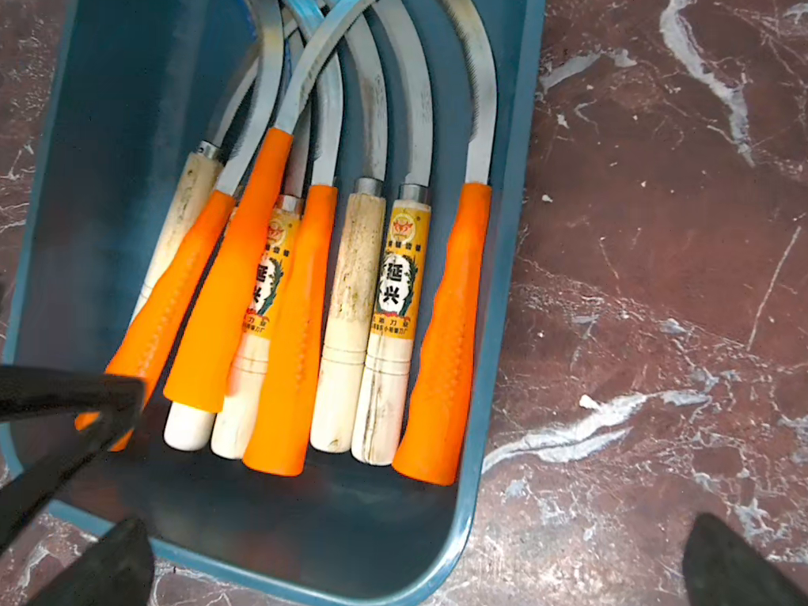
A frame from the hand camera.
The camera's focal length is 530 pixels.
fingers to the orange sickle handle at (430, 448) forward along the gripper's pointing direction ... 135mm
the orange sickle handle at (430, 448) lateral offset from jaws ... Right by 6mm
